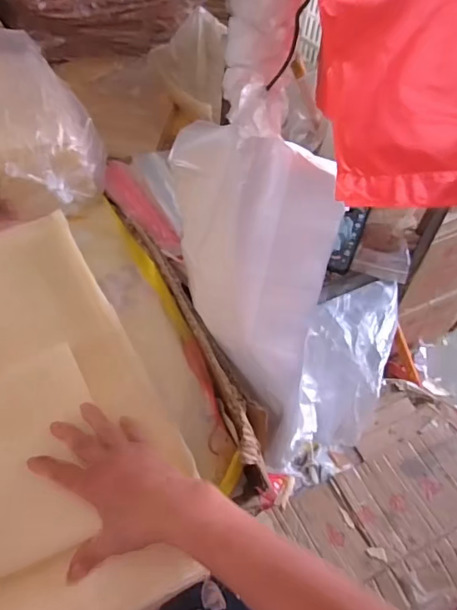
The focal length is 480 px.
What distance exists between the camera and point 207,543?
325 mm

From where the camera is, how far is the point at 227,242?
0.422m

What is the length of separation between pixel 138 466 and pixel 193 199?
0.235 metres

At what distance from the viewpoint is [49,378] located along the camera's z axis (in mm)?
490

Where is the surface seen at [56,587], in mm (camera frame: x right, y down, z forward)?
(-142, 231, 381)

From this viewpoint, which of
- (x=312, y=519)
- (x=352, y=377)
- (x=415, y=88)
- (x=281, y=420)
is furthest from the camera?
(x=312, y=519)

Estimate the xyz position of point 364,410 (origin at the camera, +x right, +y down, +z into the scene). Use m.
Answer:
(0.175, 0.139, 0.636)

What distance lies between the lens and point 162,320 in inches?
22.66

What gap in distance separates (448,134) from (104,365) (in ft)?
1.266

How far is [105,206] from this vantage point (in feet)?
2.363

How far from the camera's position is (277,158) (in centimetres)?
37.7

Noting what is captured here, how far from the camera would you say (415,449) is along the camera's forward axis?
3.083ft

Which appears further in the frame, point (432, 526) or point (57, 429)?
point (432, 526)

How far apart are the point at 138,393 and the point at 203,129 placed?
0.265 m

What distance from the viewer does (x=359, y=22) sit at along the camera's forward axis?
0.249 metres

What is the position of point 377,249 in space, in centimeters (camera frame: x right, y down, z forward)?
(21.7, -7.9, 73.0)

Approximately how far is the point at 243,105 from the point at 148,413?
0.980ft

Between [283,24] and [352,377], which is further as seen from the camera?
[352,377]

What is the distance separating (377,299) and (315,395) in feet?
0.633

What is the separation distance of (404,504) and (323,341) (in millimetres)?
409

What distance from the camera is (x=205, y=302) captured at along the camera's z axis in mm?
489

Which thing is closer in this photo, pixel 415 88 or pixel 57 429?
pixel 415 88

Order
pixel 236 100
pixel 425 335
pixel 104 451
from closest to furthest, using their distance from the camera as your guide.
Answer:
pixel 236 100 < pixel 104 451 < pixel 425 335
